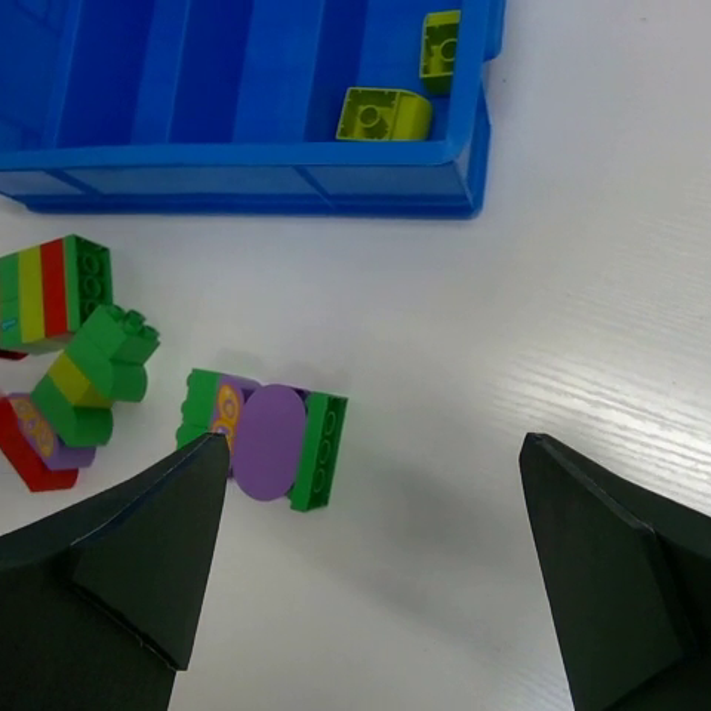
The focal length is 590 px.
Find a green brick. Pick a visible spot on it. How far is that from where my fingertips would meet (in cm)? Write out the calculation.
Where the fingertips would meet: at (373, 447), depth ~ 14.9 cm
Green brick: at (308, 495), depth ~ 30.4 cm
Forward = object depth - fingertip depth = 30.4 - 14.9 = 15.5 cm
Right of the fingertips ~ -3.6 cm
Down from the fingertips ~ 4.8 cm
Distance = sqrt(forward**2 + right**2 + down**2) = sqrt(15.5**2 + (-3.6)**2 + 4.8**2) = 16.6 cm
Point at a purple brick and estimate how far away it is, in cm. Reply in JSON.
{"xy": [58, 458], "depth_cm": 35.6}
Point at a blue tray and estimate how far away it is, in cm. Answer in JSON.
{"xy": [62, 104], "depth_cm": 34.9}
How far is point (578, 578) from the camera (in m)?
0.109
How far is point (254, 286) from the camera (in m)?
0.363
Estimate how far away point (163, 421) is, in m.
0.370
